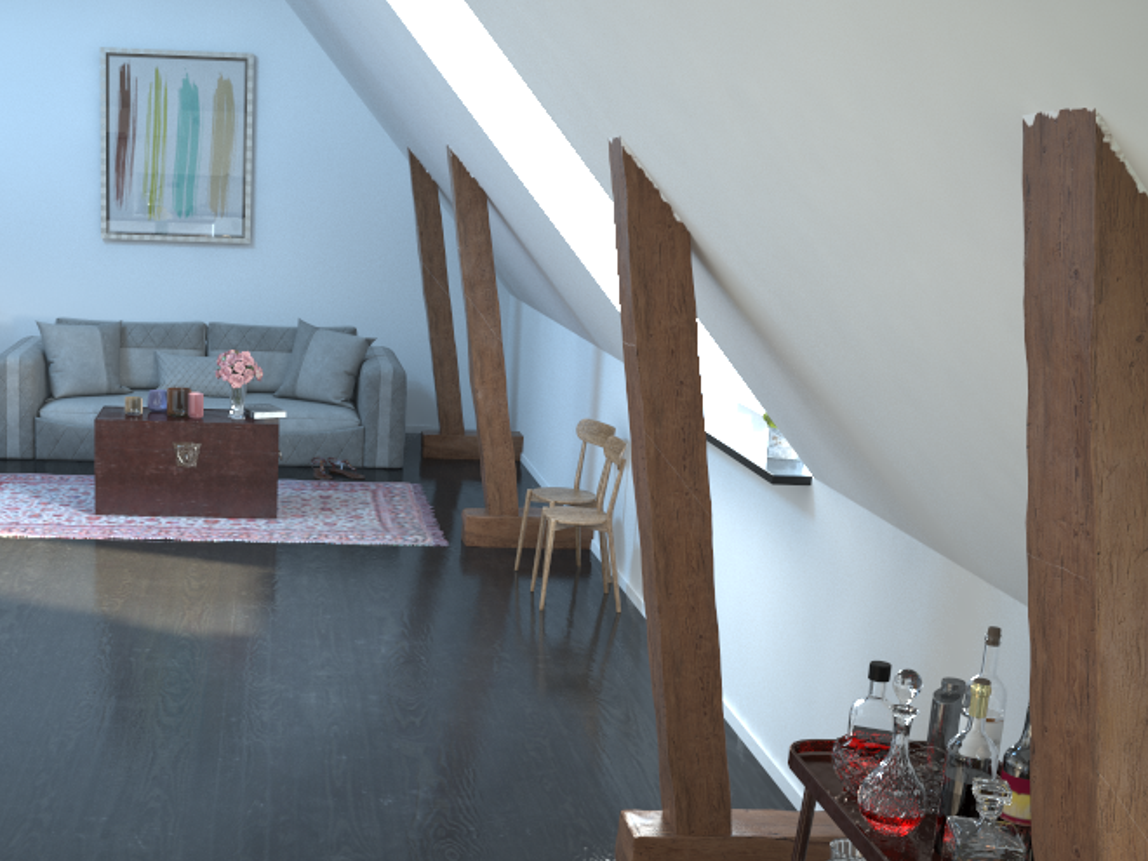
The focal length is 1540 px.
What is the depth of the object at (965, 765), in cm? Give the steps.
Opposite edges: (983, 676), (940, 853)
Actual size ≈ 30.0 cm
Apparent size = √((983 - 940)² + (853 - 676)²) = 182 px
Distance from the camera = focal length × actual size / apparent size = 1540 × 30.0 / 182 = 253.8 cm
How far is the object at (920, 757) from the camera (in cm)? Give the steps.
Opposite edges: (833, 761), (943, 779)
Actual size ≈ 20.0 cm
Apparent size = √((943 - 833)² + (779 - 761)²) = 111 px
Distance from the camera = focal length × actual size / apparent size = 1540 × 20.0 / 111 = 277.5 cm
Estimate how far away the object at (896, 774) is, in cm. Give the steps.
Opposite edges: (892, 707), (906, 836)
Actual size ≈ 22.1 cm
Apparent size = √((906 - 892)² + (836 - 707)²) = 130 px
Distance from the camera = focal length × actual size / apparent size = 1540 × 22.1 / 130 = 261.8 cm
